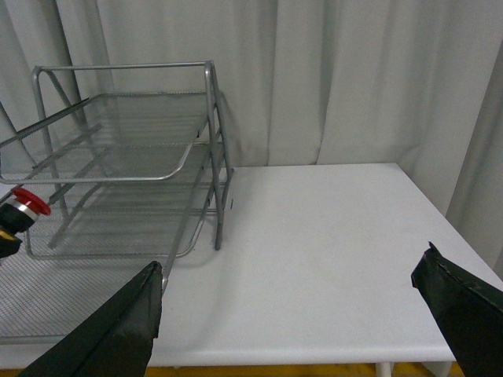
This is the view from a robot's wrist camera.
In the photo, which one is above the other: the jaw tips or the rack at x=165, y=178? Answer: the rack at x=165, y=178
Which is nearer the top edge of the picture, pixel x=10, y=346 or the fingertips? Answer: the fingertips
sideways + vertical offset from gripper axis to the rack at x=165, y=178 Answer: left by 113 millimeters; down by 106 millimeters
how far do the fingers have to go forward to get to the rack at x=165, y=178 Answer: around 260 millimeters
